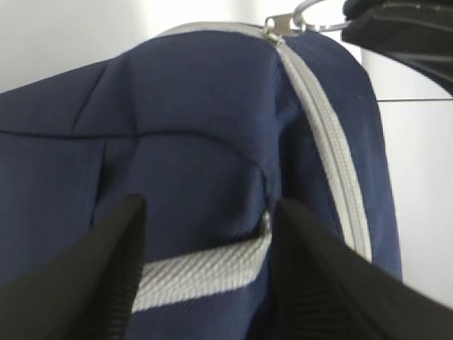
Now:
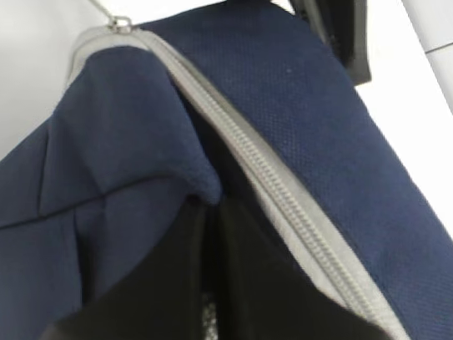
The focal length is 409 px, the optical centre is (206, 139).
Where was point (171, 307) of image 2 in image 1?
on the gripper
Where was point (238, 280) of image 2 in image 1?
on the gripper
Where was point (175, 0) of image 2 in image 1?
out of view
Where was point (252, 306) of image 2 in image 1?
on the gripper
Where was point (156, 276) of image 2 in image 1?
on the gripper
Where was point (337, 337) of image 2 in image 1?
on the gripper
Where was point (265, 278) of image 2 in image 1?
on the gripper
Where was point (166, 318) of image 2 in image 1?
on the gripper
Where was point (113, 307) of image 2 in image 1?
on the gripper
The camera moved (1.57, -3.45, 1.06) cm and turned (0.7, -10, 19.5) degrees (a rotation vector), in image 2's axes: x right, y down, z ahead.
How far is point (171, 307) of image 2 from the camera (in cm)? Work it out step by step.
Same point in image 1: it moves with the camera, so can't triangulate
Depth ~ 6.3 cm
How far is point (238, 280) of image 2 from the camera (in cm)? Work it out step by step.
Same point in image 1: it moves with the camera, so can't triangulate
Depth ~ 7.5 cm
